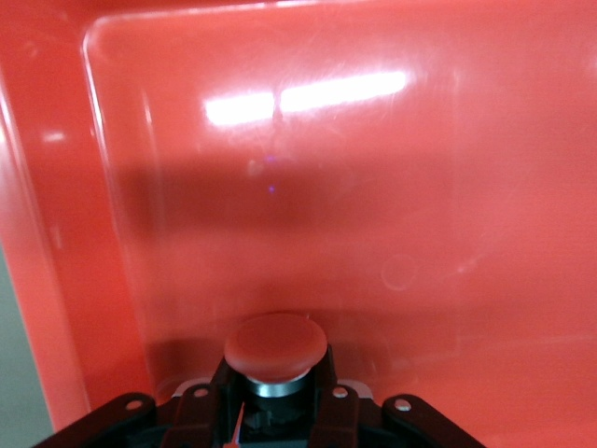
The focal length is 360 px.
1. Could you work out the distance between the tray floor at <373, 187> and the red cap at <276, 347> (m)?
A straight line from the tray floor at <373, 187> to the red cap at <276, 347> would be 0.071 metres long.
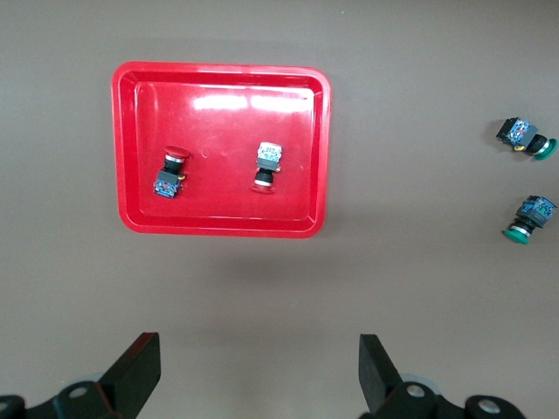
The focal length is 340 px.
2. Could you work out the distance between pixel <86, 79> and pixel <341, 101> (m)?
A straight line from pixel <86, 79> to pixel <341, 101> would be 0.403 metres long.
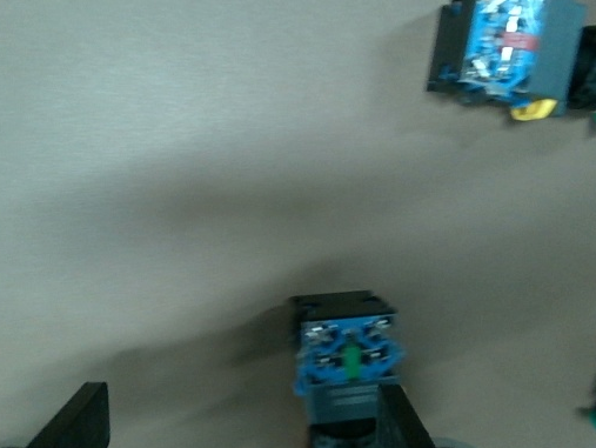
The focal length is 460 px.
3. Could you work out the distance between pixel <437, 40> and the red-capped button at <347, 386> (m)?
A straight line from pixel <437, 40> to the red-capped button at <347, 386> would be 0.131 metres long.
